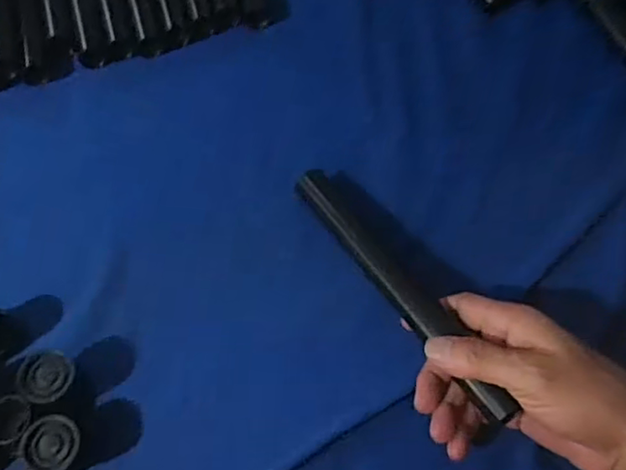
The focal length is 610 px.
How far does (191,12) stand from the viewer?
0.558 m

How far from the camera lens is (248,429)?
1.298ft

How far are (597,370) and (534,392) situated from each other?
0.036 m

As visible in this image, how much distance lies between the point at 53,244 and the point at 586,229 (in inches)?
15.76

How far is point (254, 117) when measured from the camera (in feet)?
1.692

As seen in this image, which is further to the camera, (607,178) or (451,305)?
(607,178)

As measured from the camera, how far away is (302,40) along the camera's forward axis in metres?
0.546

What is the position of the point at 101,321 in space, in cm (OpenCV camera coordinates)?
(-15.3, 6.3, 43.9)

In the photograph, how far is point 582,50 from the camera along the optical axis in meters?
0.512

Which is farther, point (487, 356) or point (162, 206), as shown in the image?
point (162, 206)

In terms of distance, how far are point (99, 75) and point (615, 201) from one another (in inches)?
17.31

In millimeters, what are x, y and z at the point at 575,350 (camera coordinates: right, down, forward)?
(144, 63, 334)

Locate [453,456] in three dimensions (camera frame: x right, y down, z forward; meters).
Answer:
(0.083, 0.131, 0.360)

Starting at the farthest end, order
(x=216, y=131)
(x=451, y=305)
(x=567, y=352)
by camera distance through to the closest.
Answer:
(x=216, y=131) → (x=451, y=305) → (x=567, y=352)

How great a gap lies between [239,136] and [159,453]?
25.4 cm

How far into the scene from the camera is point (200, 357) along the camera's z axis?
425mm

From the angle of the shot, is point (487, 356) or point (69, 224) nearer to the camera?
point (487, 356)

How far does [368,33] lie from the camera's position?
540mm

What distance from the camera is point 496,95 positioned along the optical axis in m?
0.506

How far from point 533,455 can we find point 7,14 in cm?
55.2

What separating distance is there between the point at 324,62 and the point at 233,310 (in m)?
0.238

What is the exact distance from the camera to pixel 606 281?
0.420 m

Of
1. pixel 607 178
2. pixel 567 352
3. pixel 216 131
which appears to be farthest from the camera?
pixel 216 131
